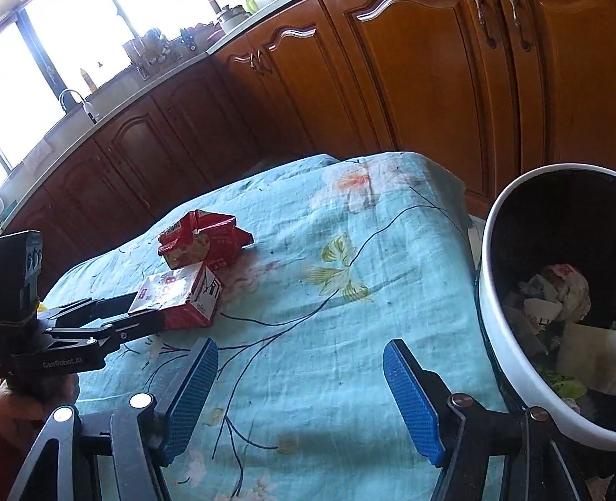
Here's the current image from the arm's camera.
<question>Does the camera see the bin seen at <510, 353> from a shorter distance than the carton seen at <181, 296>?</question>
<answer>yes</answer>
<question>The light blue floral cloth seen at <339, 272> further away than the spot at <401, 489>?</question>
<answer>yes</answer>
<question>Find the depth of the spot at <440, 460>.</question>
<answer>0.06 metres from the camera.</answer>
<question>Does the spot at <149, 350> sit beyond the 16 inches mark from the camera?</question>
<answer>no</answer>
